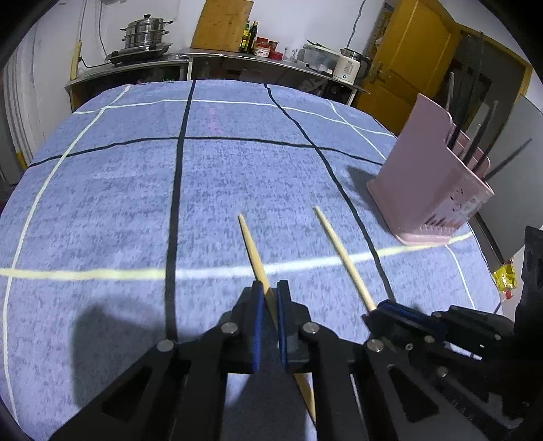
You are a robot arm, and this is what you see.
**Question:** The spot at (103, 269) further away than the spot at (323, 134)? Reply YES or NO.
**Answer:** NO

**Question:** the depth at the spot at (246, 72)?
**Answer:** I'd estimate 1.093 meters.

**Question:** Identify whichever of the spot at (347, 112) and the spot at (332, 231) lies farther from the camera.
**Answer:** The spot at (347, 112) lies farther out.

